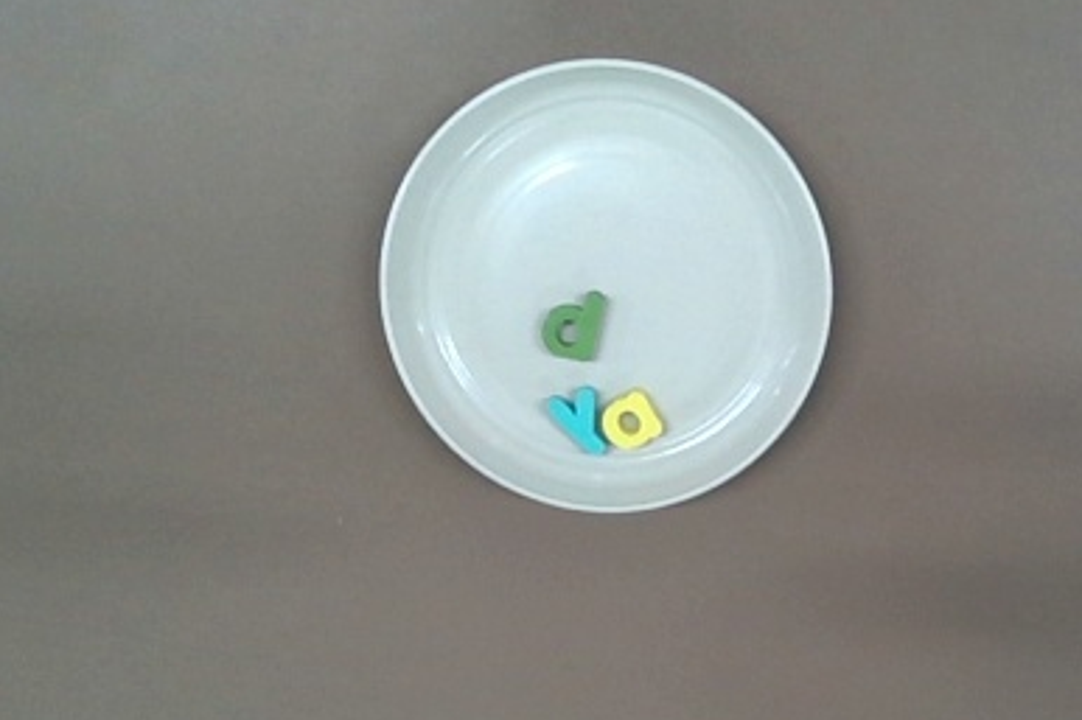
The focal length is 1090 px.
(1) Teleop here, how wide is the beige plate seen at (489, 214) so I can set the jaws?
(a) 4.2 in
(b) 7.8 in
(c) 14.5 in
Solution: (b)
(2) Estimate the distance from the camera to the beige plate seen at (489, 214).
(a) 41.2 in
(b) 8.8 in
(c) 19.0 in
(d) 4.1 in
Solution: (c)
